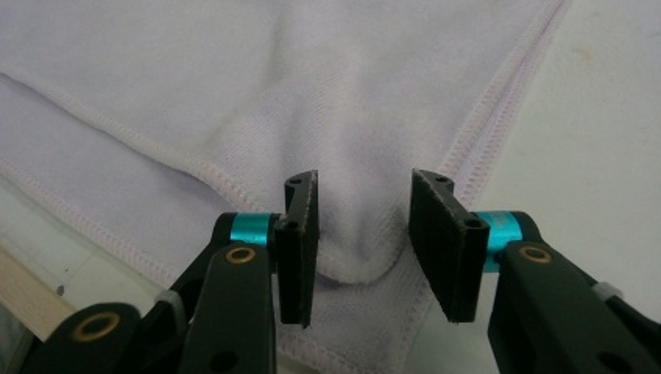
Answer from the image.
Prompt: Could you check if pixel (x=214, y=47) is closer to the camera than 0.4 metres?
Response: Yes.

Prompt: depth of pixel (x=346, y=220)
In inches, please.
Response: The camera is 3.9 inches from pixel (x=346, y=220).

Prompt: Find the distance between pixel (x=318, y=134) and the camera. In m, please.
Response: It's about 0.134 metres away.

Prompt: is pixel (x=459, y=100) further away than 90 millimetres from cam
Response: Yes.

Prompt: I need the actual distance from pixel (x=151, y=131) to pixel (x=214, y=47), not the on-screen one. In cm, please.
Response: I get 6.0 centimetres.

